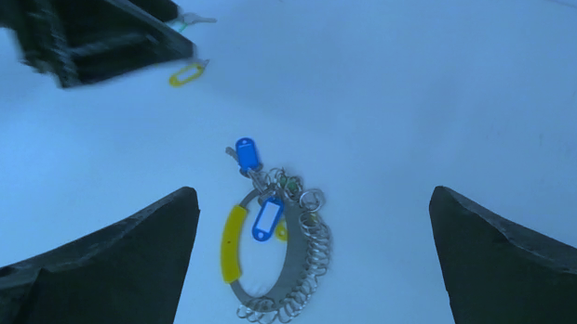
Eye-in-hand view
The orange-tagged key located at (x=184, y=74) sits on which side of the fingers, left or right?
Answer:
I'd say left.
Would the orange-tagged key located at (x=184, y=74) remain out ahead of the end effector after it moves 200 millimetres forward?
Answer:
Yes.
